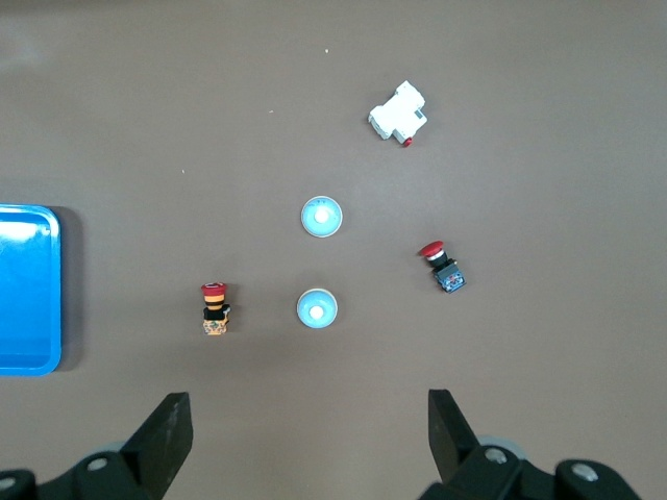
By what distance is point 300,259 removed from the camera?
646 mm

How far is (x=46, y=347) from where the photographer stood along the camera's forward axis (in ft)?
2.113

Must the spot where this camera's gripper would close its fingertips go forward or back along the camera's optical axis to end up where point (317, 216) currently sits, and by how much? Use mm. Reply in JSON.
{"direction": "forward", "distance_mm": 444}

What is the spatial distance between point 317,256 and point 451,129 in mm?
294

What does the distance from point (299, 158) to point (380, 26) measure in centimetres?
24.2

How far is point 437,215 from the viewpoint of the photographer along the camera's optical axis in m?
0.645

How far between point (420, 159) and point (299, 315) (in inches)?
12.21

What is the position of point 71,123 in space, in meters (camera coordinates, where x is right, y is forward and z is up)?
(-0.416, 0.628, 0.202)

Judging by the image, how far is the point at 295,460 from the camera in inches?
26.21

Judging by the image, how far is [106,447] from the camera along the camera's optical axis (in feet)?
2.163

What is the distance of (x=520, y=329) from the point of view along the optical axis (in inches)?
25.91

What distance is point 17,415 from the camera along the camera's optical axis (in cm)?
65.4

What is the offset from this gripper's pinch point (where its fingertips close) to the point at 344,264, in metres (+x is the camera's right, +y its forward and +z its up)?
(0.024, 0.484, 0.040)

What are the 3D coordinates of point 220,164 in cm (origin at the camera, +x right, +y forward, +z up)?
(-18.2, 63.6, 13.8)

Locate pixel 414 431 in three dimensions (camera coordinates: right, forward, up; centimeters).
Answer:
(13.0, 66.6, -29.9)

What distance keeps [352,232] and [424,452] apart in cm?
38.6

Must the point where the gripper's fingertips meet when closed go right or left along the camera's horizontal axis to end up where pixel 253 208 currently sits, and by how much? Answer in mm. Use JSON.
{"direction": "left", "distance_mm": 120}

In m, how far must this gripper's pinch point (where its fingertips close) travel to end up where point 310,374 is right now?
0.514

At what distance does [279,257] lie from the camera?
2.119ft

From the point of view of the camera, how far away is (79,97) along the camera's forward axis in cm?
62.6

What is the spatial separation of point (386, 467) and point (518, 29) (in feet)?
2.429

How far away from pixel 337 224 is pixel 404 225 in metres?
0.112
